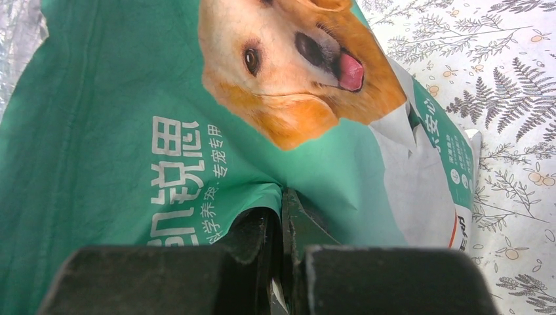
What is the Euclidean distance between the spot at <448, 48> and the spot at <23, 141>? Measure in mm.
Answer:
438 mm
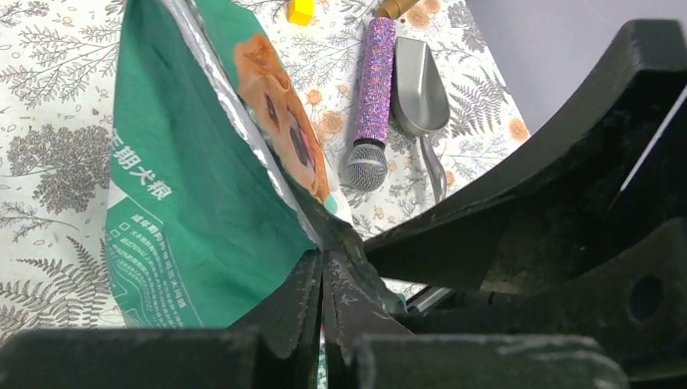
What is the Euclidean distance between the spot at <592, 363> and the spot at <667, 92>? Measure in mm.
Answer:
81 mm
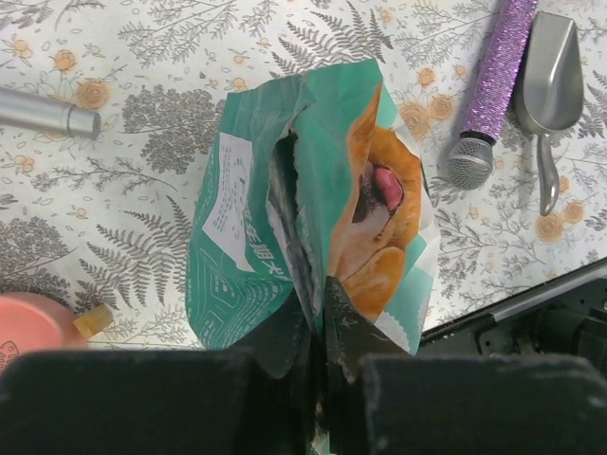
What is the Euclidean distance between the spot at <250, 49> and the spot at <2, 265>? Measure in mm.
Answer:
323 mm
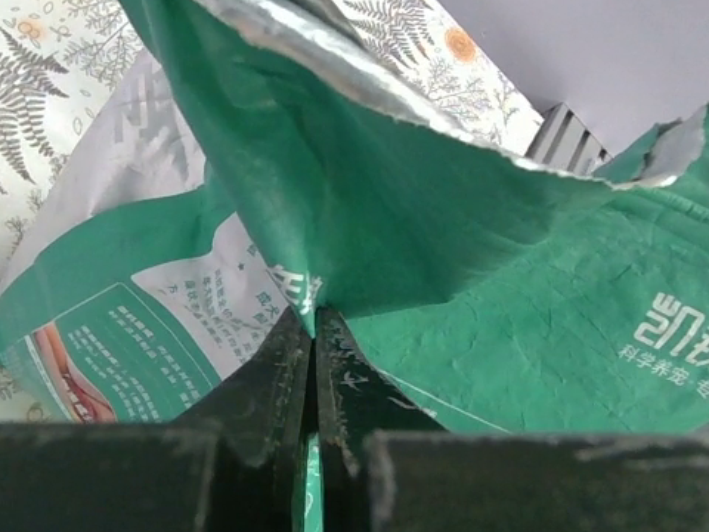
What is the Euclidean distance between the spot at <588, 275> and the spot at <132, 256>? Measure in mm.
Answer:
117 mm
